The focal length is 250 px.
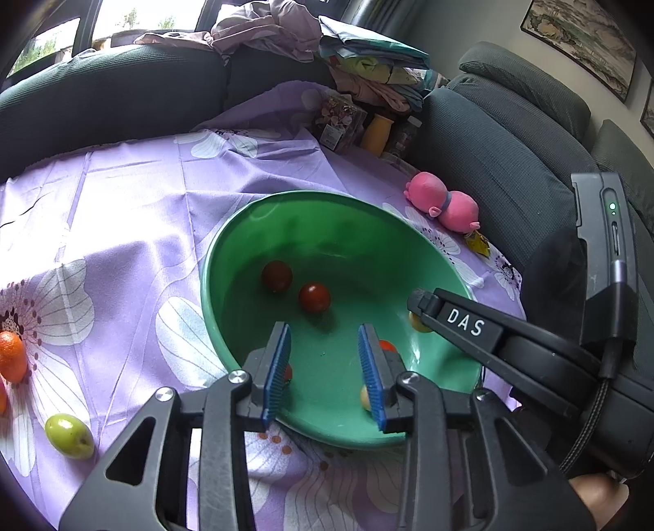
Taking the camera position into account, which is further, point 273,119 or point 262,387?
point 273,119

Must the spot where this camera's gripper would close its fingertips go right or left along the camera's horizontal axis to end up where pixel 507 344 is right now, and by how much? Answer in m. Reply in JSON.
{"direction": "right", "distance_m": 0.055}

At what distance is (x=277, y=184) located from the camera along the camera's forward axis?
30.7 cm

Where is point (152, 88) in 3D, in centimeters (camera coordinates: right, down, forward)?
(-33.9, -34.5, 29.8)

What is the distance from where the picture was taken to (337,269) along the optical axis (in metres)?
0.257

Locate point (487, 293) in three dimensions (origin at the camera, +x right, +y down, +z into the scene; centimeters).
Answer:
(28.9, 4.6, 38.6)

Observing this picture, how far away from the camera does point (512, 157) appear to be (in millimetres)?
503

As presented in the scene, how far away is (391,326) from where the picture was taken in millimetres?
231

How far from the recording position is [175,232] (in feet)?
0.720

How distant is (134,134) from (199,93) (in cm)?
15.6

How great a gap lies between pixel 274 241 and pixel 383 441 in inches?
7.16

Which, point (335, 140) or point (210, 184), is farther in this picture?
point (335, 140)

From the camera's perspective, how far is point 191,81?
0.345m

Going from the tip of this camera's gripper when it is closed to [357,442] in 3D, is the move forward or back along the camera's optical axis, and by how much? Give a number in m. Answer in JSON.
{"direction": "back", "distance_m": 0.043}

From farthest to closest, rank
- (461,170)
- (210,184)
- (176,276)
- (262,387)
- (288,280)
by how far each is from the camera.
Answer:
(461,170), (210,184), (288,280), (176,276), (262,387)

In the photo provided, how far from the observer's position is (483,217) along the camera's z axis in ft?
1.793

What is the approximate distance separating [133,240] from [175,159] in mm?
209

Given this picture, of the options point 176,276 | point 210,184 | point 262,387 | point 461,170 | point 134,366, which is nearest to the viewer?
point 262,387

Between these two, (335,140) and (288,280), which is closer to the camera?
(288,280)

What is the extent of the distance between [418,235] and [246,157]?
0.950 feet

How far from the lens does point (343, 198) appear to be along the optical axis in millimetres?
224

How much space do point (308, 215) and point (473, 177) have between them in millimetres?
548

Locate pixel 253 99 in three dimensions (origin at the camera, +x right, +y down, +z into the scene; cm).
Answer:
(-15.6, -35.5, 42.5)

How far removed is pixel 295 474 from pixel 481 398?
10.3 cm

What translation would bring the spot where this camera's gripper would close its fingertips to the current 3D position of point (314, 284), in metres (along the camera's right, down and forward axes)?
(-0.012, -0.020, 0.084)

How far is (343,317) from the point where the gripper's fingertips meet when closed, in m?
0.097

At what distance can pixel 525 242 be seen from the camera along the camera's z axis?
0.475 m
